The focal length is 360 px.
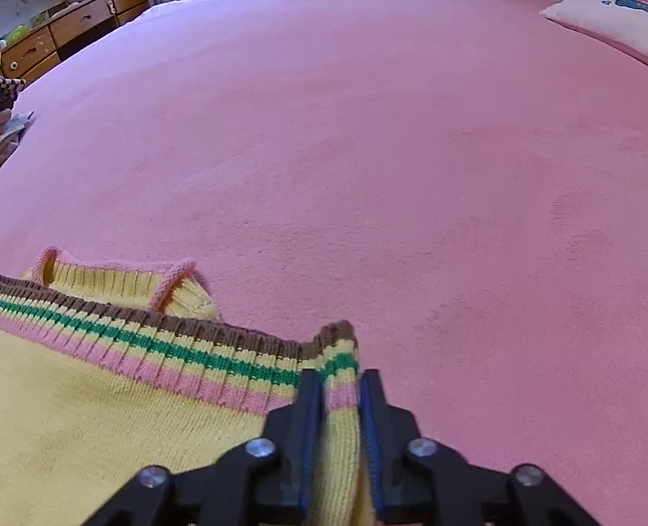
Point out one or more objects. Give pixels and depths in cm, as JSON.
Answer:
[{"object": "bed", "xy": [395, 149], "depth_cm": 23.7}, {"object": "pink-edged neckline", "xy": [108, 272], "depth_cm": 18.0}, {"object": "yellow sweater", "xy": [67, 425], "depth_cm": 10.2}]

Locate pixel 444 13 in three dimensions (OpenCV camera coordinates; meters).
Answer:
(0.213, -0.465, 0.504)

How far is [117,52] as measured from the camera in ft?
1.829

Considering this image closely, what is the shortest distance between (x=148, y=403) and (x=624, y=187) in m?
0.349

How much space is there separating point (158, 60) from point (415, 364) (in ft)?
1.820

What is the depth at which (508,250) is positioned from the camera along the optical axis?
179mm

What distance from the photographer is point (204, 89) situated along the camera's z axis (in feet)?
1.089

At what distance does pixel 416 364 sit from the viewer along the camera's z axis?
0.146 meters

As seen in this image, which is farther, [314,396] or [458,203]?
[458,203]

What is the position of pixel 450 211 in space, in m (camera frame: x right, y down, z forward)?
(0.074, -0.031, 0.199)

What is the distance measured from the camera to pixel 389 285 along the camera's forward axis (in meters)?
0.171

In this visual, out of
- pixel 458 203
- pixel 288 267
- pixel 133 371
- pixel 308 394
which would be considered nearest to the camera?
pixel 308 394

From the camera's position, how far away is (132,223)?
215 mm

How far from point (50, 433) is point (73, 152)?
1.044ft

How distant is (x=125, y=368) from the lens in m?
0.122

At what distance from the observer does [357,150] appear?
0.238 m

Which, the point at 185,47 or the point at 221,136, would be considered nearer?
the point at 221,136

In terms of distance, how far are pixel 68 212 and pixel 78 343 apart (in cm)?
16.6
